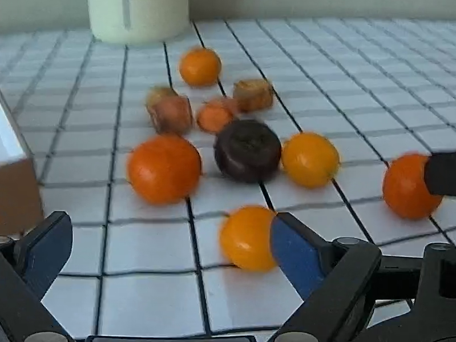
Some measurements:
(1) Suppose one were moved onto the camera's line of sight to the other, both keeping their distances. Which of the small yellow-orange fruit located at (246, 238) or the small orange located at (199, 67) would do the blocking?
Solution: The small yellow-orange fruit
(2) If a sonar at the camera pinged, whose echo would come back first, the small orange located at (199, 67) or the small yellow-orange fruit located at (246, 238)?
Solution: The small yellow-orange fruit
